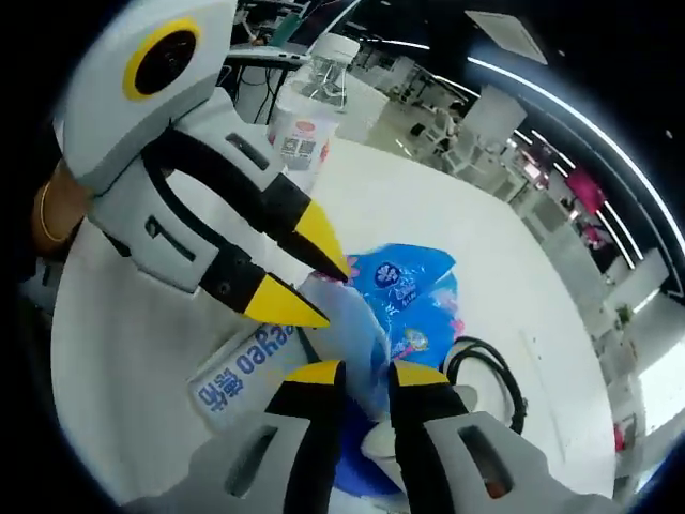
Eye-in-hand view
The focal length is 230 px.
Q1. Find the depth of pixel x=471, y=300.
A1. It's 27.4 cm away.

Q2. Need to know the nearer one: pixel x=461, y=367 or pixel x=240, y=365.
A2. Pixel x=240, y=365 is nearer.

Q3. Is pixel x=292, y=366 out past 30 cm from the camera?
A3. no

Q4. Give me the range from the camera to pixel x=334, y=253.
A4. Close to 11.6 cm.

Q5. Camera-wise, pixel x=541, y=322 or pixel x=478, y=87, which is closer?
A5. I'd say pixel x=541, y=322.

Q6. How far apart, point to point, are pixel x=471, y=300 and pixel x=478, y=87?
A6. Roughly 515.9 cm in a straight line.

